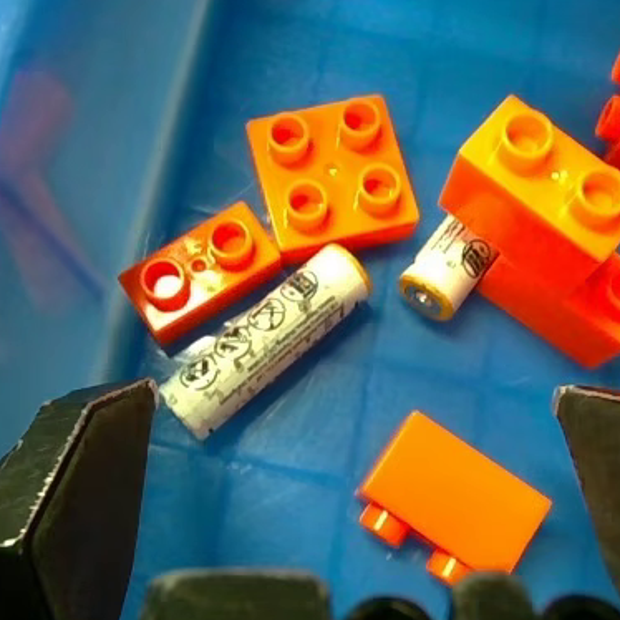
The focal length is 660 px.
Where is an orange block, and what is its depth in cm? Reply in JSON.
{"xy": [332, 174], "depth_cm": 13.6}
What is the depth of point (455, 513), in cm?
11.8
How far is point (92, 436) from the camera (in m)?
0.074
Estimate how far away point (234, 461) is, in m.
0.130
